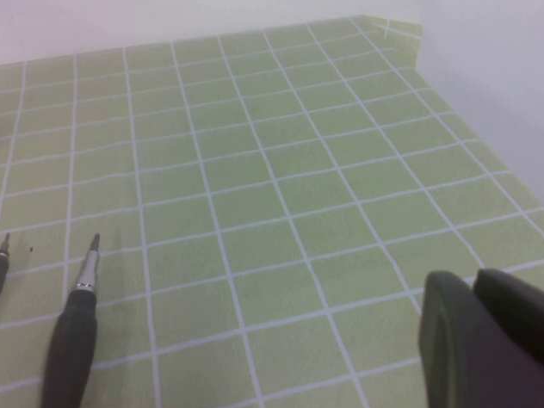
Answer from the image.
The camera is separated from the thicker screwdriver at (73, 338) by 0.276 meters.
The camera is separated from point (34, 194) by 0.384 meters.
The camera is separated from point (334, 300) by 0.298 meters.
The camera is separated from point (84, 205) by 0.371 meters.
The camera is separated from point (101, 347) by 0.283 meters.
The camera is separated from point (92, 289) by 0.306 meters.
